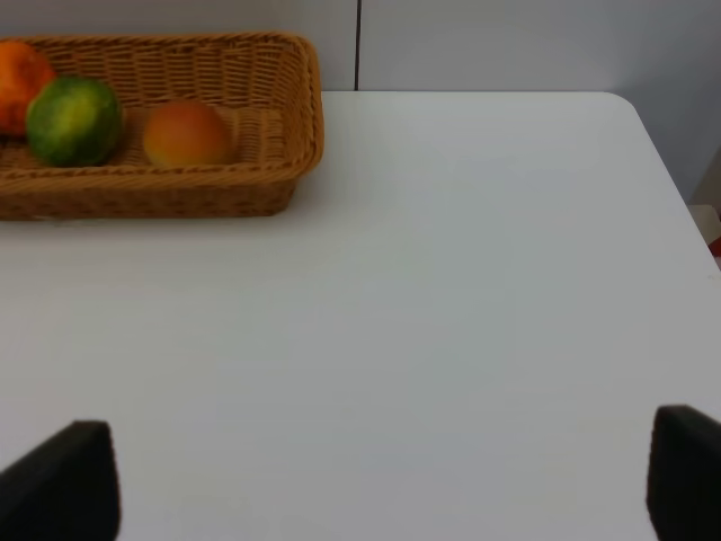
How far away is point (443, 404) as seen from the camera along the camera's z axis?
16.72 inches

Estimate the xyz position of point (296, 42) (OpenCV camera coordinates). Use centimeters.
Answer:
(-5.3, -19.7, 57.8)

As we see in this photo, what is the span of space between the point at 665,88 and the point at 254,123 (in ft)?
1.28

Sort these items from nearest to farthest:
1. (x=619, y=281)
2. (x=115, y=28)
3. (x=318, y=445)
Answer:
(x=318, y=445) → (x=619, y=281) → (x=115, y=28)

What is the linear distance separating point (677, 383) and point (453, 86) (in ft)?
1.14

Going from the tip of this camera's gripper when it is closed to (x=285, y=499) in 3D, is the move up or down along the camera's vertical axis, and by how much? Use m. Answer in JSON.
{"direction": "down", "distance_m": 0.095}

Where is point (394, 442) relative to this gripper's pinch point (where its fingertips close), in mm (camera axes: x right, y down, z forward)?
(17, 69, 288)

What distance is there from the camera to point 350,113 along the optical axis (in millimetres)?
636

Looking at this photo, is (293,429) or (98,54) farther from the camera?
(98,54)

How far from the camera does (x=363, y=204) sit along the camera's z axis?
0.55m

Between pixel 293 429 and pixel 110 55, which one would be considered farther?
pixel 110 55

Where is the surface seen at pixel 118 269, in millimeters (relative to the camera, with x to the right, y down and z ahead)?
(-176, -4, 501)

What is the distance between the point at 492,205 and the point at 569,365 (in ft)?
0.52

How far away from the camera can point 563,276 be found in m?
0.50

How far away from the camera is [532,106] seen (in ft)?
2.11

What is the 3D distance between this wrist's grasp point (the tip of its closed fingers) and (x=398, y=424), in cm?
30.3

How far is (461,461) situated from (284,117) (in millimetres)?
343

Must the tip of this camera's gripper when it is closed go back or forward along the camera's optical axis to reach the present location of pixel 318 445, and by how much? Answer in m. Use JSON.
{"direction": "forward", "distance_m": 0.286}

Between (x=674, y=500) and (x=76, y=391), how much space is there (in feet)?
1.29

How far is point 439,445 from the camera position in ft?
1.33

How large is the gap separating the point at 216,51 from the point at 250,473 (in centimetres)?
37.3

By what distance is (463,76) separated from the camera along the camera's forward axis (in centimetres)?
64.1

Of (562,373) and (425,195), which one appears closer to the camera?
(562,373)

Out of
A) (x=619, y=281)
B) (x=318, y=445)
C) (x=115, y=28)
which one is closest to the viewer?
(x=318, y=445)

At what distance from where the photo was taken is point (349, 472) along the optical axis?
1.292ft

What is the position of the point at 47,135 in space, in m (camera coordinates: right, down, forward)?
(-0.233, -0.105, 0.515)

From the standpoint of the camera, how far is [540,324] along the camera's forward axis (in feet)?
1.54
